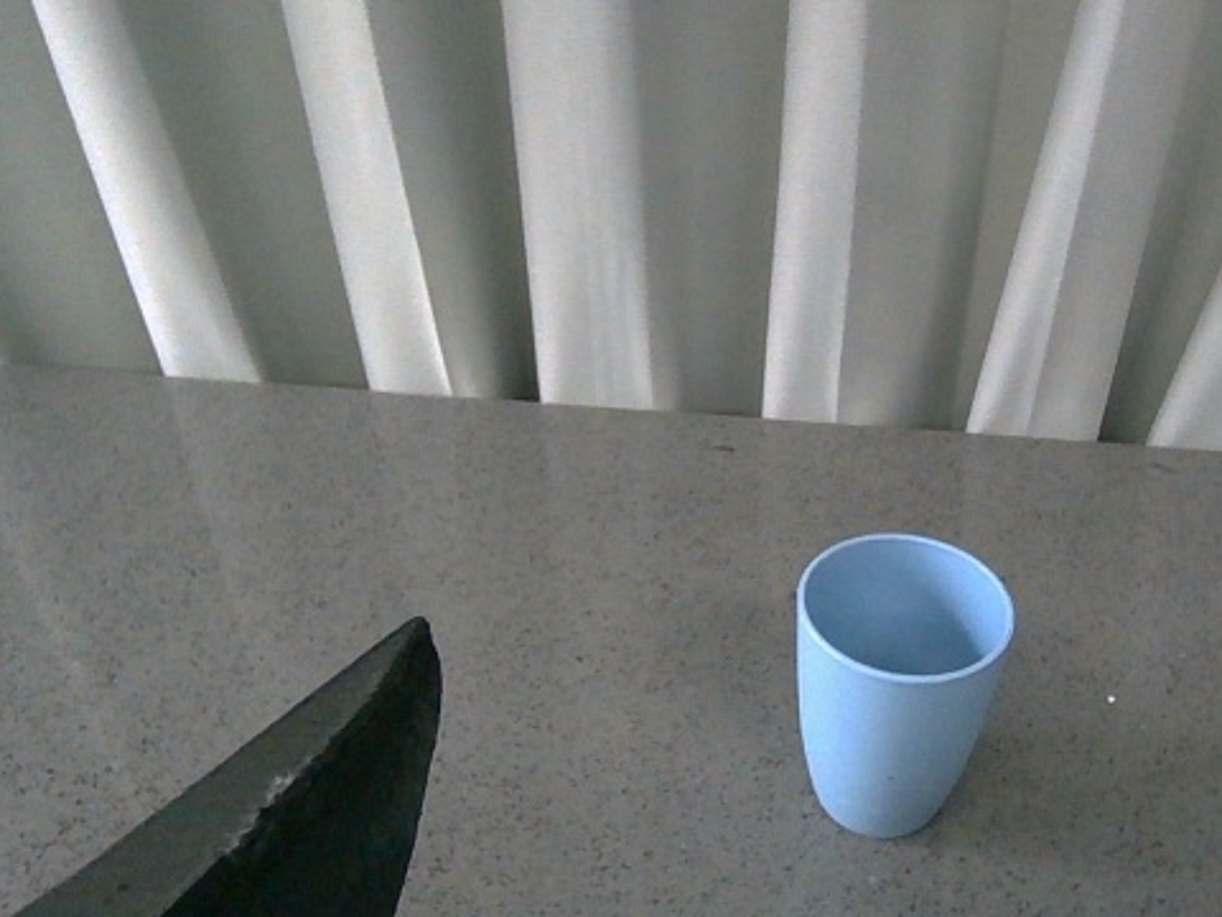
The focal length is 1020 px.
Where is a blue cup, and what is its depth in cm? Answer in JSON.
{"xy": [899, 681], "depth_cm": 33.5}
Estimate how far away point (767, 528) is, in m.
0.571
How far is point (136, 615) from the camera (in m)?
0.502
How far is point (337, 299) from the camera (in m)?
0.679
